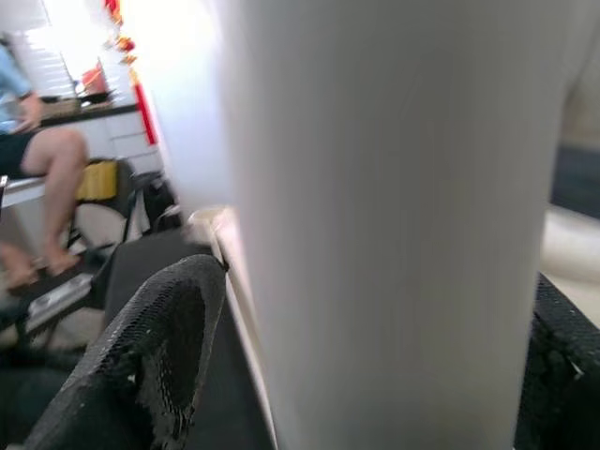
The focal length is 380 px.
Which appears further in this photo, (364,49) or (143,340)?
(143,340)

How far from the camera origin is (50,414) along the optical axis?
0.054 metres

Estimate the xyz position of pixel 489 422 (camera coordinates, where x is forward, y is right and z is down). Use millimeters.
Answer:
(63, 32, 33)

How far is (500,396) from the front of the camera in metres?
0.062

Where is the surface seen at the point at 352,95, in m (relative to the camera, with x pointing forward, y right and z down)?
(0.042, 0.006, -0.014)

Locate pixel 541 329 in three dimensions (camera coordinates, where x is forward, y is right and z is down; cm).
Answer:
(6.3, 4.1, 1.8)

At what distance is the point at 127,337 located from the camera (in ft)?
0.203

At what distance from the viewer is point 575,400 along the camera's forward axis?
59 millimetres

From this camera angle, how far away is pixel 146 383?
0.199ft

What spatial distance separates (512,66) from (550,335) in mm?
44

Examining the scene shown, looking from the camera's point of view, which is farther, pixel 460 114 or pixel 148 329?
pixel 148 329

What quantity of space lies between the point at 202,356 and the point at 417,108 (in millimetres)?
66

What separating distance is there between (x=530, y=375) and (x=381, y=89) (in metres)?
0.056

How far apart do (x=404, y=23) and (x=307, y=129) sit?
1.5 centimetres

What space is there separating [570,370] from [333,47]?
2.35 inches

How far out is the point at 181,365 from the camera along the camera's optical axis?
71 mm

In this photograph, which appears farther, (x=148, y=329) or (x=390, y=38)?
(x=148, y=329)

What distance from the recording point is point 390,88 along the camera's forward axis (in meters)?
0.042

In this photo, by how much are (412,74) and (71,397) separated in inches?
2.46

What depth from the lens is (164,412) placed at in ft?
0.213

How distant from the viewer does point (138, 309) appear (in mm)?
68
